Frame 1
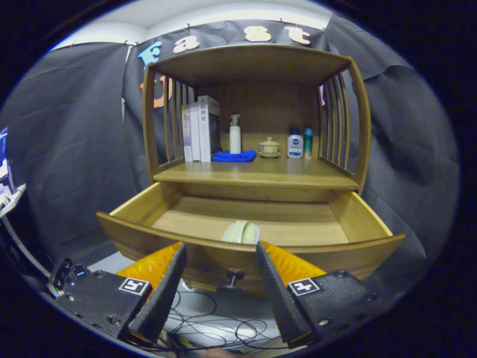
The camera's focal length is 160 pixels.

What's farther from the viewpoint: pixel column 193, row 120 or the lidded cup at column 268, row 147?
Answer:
the lidded cup at column 268, row 147
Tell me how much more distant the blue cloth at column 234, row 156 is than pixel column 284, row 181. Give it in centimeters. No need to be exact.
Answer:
around 22 cm
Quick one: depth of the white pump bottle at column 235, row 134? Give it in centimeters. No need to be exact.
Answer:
around 61 cm
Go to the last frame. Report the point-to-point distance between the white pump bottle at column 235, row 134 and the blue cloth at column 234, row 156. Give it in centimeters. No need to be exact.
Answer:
around 13 cm
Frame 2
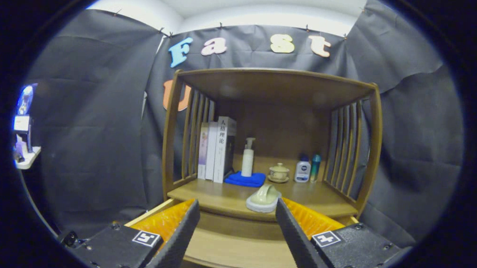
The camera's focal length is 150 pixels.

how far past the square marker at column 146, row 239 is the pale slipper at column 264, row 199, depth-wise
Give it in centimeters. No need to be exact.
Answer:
around 27 cm
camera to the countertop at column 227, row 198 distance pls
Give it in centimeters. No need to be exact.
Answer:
around 39 cm
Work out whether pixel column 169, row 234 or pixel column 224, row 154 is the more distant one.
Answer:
pixel column 224, row 154
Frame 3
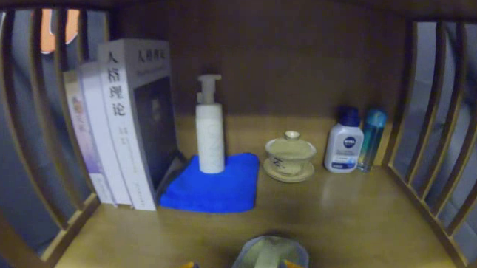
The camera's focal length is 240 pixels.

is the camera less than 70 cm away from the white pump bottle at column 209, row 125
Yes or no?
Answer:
yes
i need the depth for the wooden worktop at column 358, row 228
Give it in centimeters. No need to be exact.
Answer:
around 27 cm
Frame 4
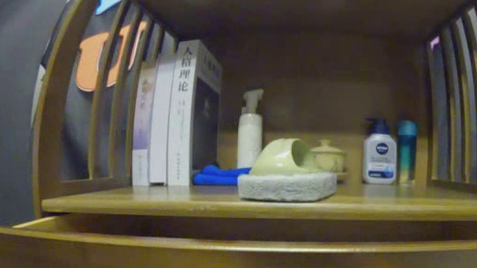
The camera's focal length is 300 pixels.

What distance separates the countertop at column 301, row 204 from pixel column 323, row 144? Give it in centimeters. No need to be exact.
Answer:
around 32 cm
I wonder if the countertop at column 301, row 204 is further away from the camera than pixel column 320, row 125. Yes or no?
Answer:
no
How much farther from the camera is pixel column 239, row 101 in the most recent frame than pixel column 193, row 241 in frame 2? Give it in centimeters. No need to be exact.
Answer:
33 cm
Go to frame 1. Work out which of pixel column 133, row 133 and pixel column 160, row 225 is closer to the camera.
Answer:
pixel column 160, row 225
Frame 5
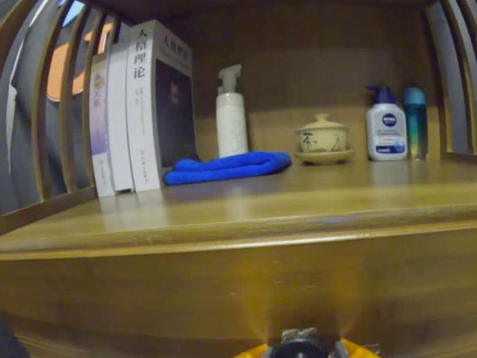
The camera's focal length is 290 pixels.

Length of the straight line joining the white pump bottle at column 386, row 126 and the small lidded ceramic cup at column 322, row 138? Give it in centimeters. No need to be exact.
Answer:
around 11 cm
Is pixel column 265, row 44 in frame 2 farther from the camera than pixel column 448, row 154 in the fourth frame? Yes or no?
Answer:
yes
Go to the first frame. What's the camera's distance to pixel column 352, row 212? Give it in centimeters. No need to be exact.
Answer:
around 29 cm
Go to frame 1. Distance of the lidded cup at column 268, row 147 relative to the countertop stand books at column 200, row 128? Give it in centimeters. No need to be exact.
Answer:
around 26 cm
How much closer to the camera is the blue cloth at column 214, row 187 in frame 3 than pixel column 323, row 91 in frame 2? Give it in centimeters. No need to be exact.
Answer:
5 cm
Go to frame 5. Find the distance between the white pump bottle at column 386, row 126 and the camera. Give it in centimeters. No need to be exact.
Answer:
around 39 cm
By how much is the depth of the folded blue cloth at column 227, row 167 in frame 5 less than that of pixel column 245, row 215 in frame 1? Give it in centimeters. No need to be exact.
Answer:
7 cm
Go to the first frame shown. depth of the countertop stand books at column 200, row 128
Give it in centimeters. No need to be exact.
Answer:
around 51 cm
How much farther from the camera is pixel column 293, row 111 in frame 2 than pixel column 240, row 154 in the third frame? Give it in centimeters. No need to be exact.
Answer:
20 cm
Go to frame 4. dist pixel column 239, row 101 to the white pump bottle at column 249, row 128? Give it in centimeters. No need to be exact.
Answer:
around 10 cm
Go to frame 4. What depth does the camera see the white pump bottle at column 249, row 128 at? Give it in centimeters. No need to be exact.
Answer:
around 55 cm
